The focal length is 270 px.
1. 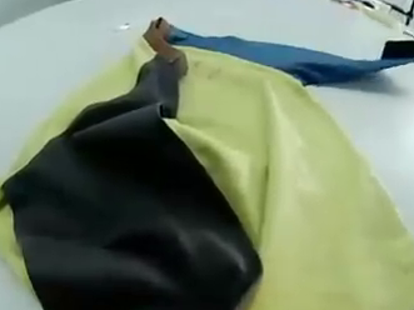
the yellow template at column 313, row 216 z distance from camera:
15.5 cm
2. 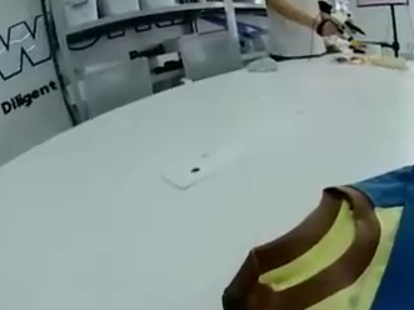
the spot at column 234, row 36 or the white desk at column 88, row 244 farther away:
The spot at column 234, row 36
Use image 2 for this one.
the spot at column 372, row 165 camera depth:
24.9 cm
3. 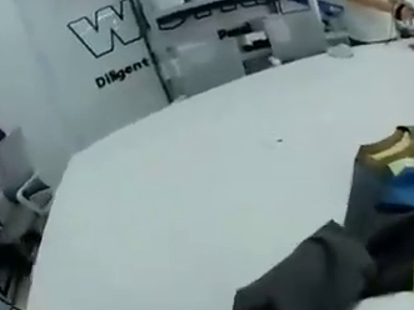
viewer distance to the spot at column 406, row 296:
14.4 cm
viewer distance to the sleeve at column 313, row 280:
17.1 cm
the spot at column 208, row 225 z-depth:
31.0 cm
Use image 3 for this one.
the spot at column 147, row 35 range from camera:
230.9 cm
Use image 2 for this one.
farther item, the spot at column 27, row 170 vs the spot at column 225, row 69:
The spot at column 225, row 69
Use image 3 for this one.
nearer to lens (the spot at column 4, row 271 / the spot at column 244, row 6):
The spot at column 4, row 271
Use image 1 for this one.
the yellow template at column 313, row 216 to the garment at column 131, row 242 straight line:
11.0 cm
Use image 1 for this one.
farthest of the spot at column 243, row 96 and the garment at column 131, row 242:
The spot at column 243, row 96
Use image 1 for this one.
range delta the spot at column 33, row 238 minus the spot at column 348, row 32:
-43.1 cm
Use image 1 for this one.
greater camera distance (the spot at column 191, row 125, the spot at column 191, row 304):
The spot at column 191, row 125
